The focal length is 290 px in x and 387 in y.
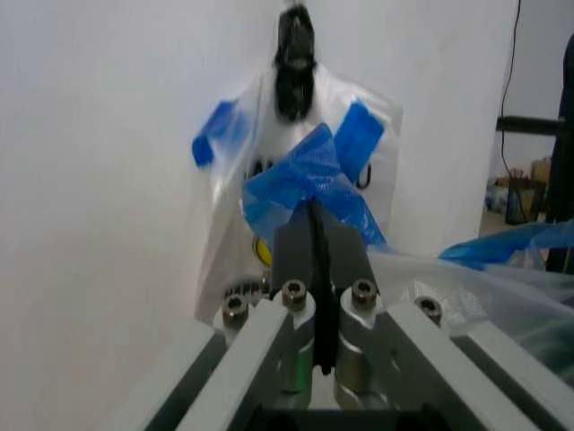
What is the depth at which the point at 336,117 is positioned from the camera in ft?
1.416

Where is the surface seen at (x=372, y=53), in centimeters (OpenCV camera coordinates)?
(14.9, -20.5, 48.3)

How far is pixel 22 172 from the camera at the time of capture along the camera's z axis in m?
0.328

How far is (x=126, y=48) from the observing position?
13.73 inches

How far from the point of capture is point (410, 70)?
1.698ft

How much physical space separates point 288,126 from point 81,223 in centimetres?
29.1

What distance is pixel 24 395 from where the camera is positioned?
0.363m

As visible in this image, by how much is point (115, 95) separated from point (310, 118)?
0.852ft

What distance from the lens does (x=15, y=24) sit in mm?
308

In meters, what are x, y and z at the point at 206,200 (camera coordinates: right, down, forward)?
(-0.110, -0.018, 0.414)

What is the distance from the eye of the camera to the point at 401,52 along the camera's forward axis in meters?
0.505

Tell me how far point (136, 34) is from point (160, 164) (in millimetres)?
120

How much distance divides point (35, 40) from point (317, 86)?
1.115ft

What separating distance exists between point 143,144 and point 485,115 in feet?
2.178

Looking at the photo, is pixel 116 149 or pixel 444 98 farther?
pixel 444 98

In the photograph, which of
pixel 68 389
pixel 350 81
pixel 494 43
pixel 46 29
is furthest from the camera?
pixel 494 43

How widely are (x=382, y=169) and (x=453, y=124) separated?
0.240 metres

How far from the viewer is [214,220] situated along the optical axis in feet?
1.154

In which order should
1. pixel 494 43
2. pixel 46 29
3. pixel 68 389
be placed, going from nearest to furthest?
pixel 46 29 < pixel 68 389 < pixel 494 43

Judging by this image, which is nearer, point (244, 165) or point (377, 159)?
point (244, 165)

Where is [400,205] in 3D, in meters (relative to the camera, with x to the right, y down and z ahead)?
(0.224, -0.017, 0.557)

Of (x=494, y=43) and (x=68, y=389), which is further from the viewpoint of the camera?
(x=494, y=43)

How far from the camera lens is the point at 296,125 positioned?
17.22 inches
